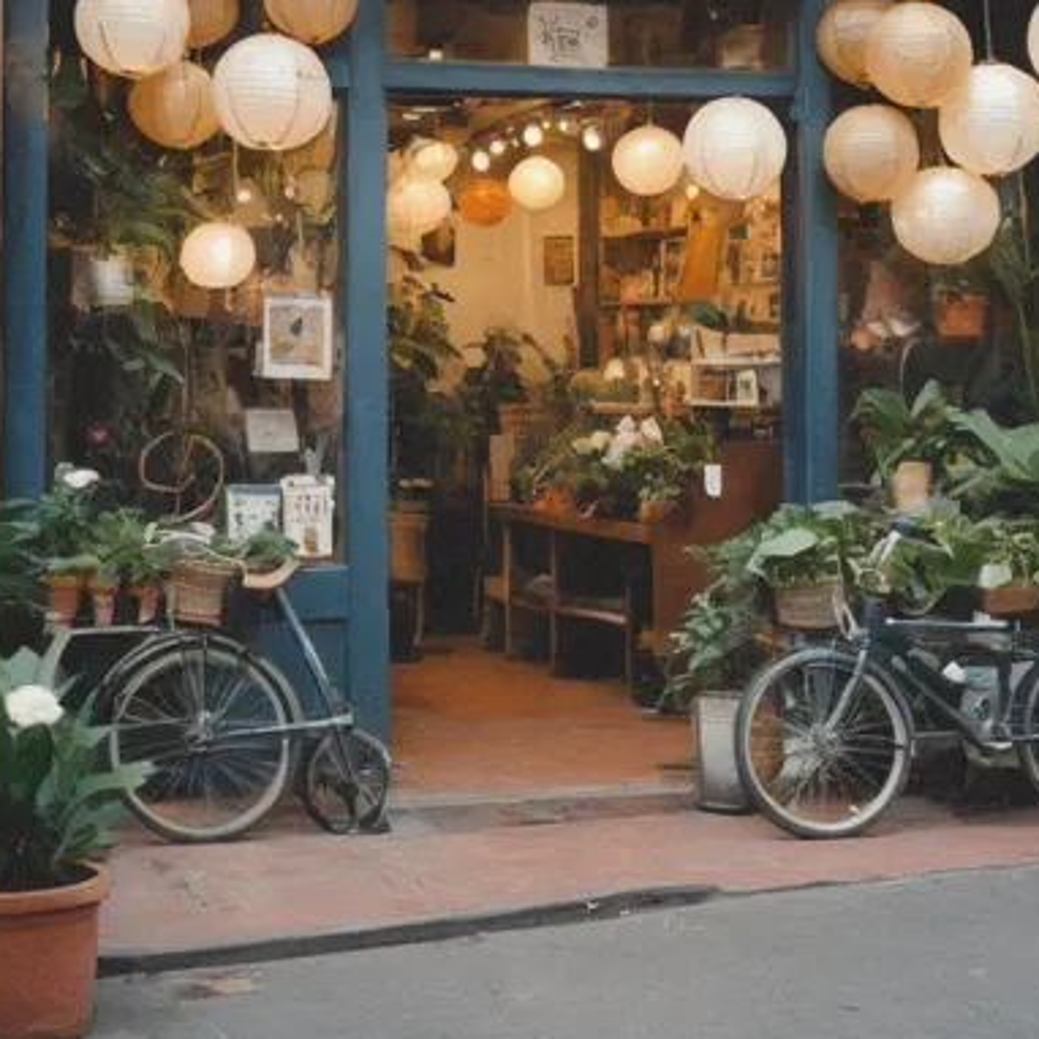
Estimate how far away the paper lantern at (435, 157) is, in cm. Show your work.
Endpoints: (404, 159), (459, 159)
Actual size ≈ 34.1 cm
Size in pixels = 459 − 404 = 55 px
Focal length ≈ 2250 px
Distance = focal length × actual size / size in pixels = 2250 × 34.1 / 55 = 1395.0 cm
